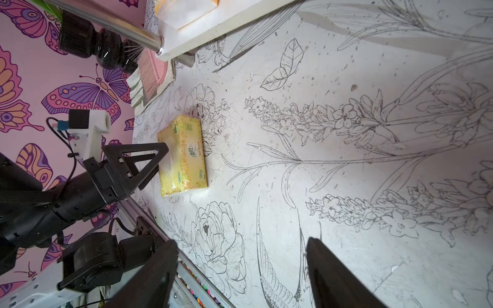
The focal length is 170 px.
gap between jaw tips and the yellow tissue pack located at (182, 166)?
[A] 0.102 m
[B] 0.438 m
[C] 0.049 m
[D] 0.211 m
[D]
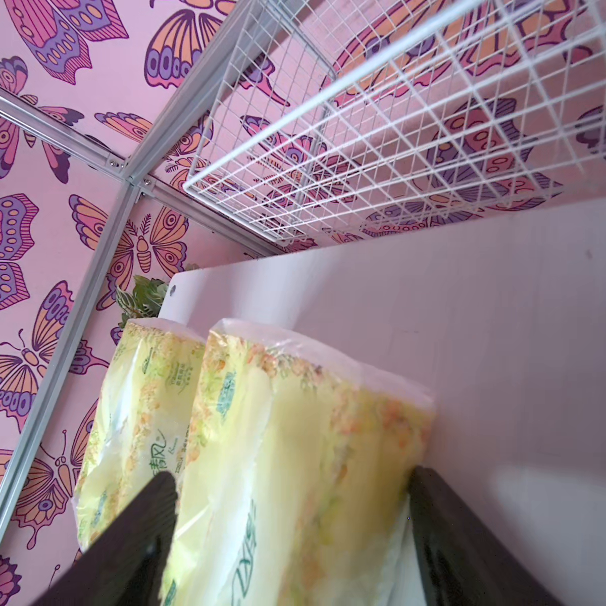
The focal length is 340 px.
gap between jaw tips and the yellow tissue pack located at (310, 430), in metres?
0.019 m
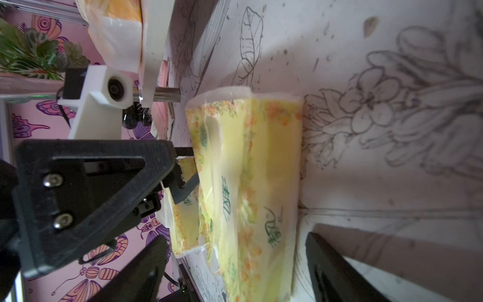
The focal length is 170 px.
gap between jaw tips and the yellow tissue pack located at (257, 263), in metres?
0.014 m
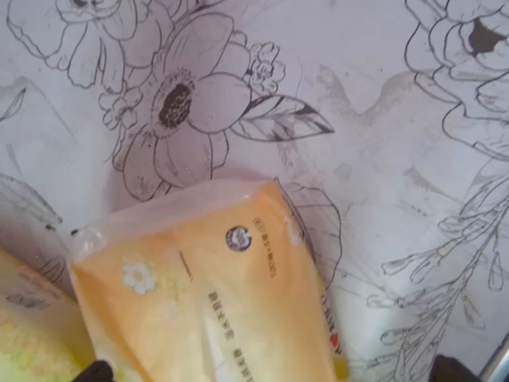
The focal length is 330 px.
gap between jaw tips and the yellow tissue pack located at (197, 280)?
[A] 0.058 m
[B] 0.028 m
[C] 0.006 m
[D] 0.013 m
[A]
